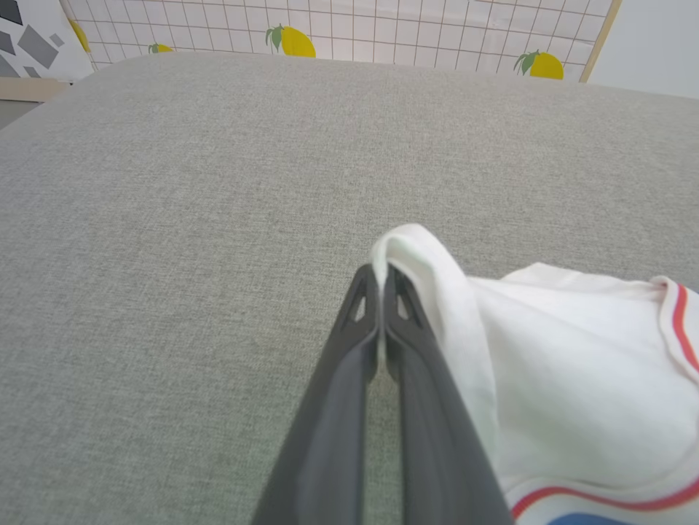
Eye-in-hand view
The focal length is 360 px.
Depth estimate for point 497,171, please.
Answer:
0.220 meters
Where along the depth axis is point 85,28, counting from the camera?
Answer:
0.863 meters
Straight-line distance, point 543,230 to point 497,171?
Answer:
0.054 meters
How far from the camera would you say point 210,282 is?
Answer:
0.168 meters
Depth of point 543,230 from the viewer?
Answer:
0.186 meters
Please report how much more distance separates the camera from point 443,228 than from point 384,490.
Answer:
0.066 meters
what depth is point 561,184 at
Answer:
0.212 meters
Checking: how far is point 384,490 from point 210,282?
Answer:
0.113 meters
